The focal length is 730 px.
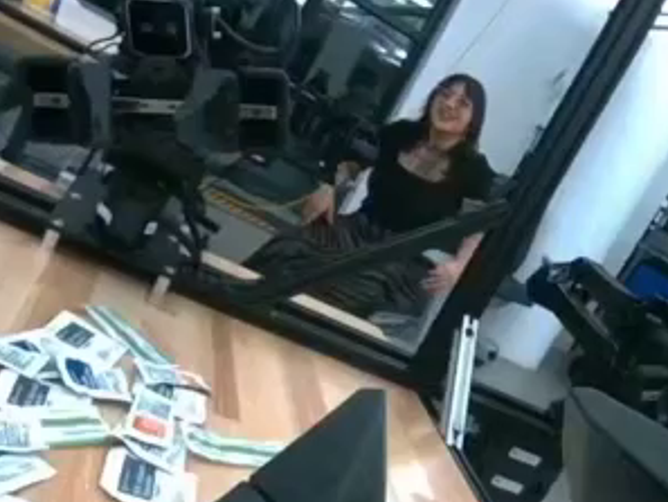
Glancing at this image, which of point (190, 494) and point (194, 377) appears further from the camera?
point (194, 377)

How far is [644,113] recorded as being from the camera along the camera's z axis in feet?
12.278

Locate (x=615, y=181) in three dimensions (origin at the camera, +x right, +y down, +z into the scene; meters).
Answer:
(1.511, -0.375, 3.806)

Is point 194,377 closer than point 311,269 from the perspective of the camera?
Yes

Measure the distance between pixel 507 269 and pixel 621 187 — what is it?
3.332 metres

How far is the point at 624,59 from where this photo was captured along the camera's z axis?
0.723 meters

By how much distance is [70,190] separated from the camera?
29.91 inches

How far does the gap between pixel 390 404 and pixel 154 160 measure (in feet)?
1.085

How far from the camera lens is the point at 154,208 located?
0.719 meters

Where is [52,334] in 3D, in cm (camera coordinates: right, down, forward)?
(-19.9, 6.1, 54.3)

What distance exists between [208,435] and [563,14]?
12.616 feet

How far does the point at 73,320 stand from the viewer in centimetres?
58.0

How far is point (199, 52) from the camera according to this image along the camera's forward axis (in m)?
0.578

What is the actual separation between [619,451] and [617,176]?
402.9 cm

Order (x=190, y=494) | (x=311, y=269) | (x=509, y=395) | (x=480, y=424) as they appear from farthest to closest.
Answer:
(x=509, y=395) > (x=480, y=424) > (x=311, y=269) > (x=190, y=494)

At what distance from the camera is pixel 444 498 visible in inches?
23.82

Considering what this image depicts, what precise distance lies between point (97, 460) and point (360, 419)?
1.260 feet

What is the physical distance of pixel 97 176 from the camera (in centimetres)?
78.3

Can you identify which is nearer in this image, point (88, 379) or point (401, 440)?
point (88, 379)

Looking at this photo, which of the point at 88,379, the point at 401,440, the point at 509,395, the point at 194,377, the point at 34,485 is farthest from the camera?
the point at 509,395

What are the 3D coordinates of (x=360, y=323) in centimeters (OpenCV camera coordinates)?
(3.5, 8.9, 89.0)

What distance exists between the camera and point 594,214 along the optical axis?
3.843 meters

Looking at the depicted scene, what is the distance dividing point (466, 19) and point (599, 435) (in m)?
4.082
